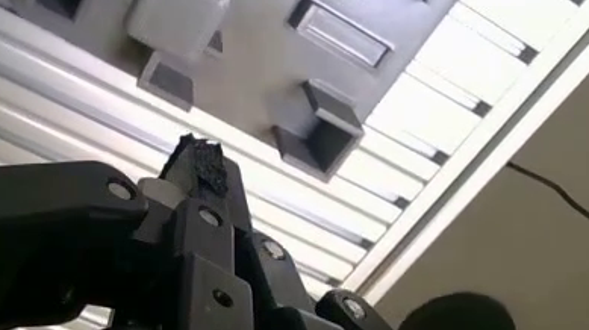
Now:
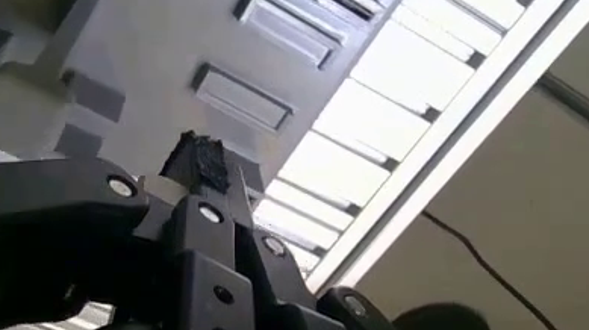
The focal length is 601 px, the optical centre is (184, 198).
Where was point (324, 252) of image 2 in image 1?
[407, 203]
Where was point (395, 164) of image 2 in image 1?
[487, 108]
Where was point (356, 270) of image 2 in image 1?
[434, 226]
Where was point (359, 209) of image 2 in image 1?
[446, 157]
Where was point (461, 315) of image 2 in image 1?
[478, 305]
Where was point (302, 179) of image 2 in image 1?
[390, 125]
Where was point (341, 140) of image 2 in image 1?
[433, 83]
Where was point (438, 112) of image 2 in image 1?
[535, 53]
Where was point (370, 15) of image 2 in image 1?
out of view
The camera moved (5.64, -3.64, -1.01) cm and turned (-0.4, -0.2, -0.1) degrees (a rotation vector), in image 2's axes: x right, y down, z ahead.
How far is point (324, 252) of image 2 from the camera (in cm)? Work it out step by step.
In image 1: (407, 203)
Lens distortion: small
Corrected for the turn = (407, 203) rotated by (0.4, 0.2, 0.1) degrees = (409, 199)
Shift in x = 409 - 324 = 85 px
Pixels from centre = 409 - 184 = 225 px
Depth = (focal length * move right - pixels from centre * move ahead) / shift = (601 * 5.64 - 225 * (-1.01)) / 85 = (3389.64 - (-227.25)) / 85 = 3616.89 / 85 = 42.6 cm
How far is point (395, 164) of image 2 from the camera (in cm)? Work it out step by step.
In image 1: (487, 108)
Lens distortion: small
Corrected for the turn = (487, 108) rotated by (0.4, 0.2, 0.1) degrees = (490, 104)
Shift in x = 490 - 395 = 95 px
Pixels from centre = 490 - 184 = 306 px
Depth = (focal length * move right - pixels from centre * move ahead) / shift = (601 * 5.64 - 306 * (-1.01)) / 95 = (3389.64 - (-309.06)) / 95 = 3698.7 / 95 = 38.9 cm
